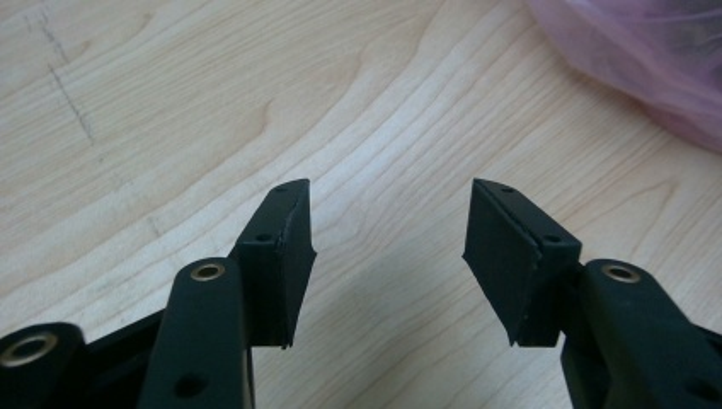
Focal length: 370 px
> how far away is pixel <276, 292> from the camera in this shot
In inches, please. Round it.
About 3 inches
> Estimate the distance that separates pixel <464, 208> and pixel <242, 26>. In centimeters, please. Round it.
About 15 centimeters
